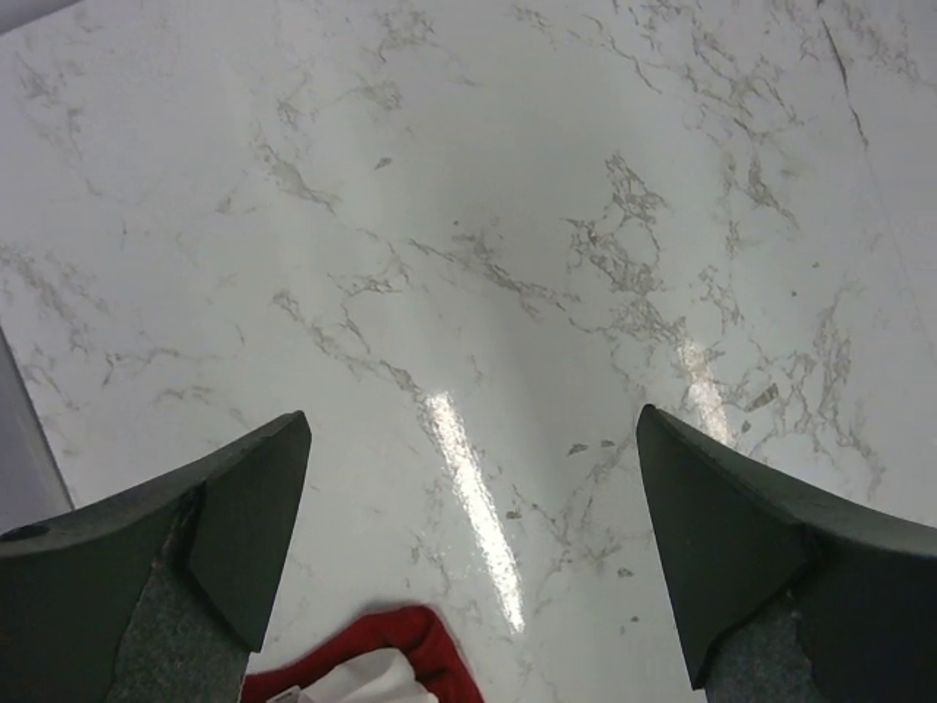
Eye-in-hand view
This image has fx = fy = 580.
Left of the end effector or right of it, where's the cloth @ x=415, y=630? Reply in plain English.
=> The cloth @ x=415, y=630 lies to the gripper's left.
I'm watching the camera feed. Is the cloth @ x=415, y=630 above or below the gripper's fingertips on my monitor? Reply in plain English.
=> In the 2D image, the cloth @ x=415, y=630 is below the gripper's fingertips.
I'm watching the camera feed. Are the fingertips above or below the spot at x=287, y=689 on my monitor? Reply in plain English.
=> In the photo, the fingertips are above the spot at x=287, y=689.
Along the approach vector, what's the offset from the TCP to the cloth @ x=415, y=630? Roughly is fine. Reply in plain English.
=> Depth-wise, along the approach, the cloth @ x=415, y=630 lies in front of the fingers by 0.02 m.
